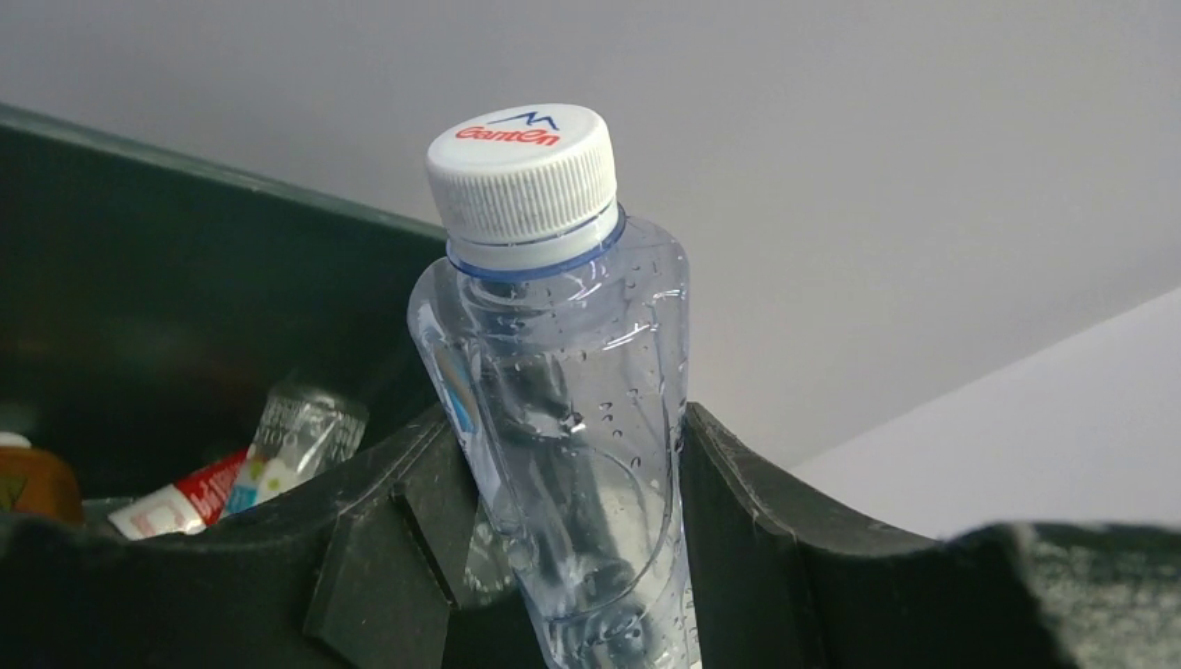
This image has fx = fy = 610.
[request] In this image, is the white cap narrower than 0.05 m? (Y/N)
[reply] Y
